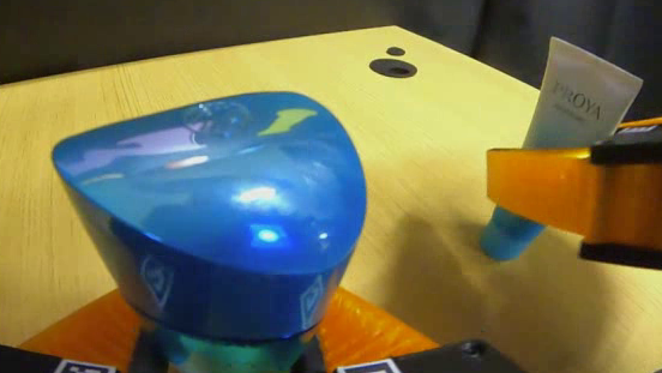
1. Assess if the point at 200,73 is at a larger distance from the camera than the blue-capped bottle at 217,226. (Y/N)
Y
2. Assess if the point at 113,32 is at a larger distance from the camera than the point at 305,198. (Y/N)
Y
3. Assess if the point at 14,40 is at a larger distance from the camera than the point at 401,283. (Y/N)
Y
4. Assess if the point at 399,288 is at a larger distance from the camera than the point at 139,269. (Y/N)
Y
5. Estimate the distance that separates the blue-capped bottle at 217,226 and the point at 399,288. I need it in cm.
Approx. 15.9 centimetres
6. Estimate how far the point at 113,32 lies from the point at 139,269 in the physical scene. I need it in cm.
Approx. 35.2 centimetres
